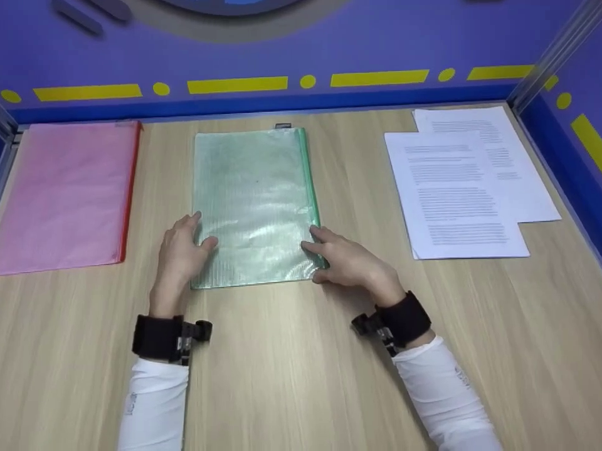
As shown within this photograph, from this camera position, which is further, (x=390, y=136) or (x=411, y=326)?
(x=390, y=136)

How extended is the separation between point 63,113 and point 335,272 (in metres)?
0.70

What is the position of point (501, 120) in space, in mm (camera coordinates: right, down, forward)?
(448, -239, 782)

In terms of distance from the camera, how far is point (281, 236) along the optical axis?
623 millimetres

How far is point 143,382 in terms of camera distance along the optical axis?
1.348 ft

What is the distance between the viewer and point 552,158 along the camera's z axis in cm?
79.7

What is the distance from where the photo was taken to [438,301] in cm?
58.8

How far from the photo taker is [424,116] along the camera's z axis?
0.78m

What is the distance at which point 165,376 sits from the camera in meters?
0.42

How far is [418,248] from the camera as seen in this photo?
2.049ft

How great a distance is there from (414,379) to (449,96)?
0.67m

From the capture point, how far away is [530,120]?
85.1 cm

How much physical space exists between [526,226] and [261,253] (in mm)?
499

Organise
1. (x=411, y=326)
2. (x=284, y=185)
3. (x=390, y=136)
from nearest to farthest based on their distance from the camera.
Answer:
1. (x=411, y=326)
2. (x=284, y=185)
3. (x=390, y=136)

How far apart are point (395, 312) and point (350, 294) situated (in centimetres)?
12.3

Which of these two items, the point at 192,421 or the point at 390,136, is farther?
the point at 390,136

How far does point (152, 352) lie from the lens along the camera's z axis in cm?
42.7

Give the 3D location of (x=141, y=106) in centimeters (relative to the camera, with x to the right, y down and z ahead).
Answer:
(-35.6, -26.7, 71.2)

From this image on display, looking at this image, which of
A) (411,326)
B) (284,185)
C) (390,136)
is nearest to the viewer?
(411,326)

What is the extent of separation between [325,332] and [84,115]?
0.69 m

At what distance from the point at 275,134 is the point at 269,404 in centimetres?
52.1

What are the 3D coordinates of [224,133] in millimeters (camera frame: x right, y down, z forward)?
(-170, -204, 719)

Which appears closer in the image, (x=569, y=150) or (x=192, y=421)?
(x=192, y=421)
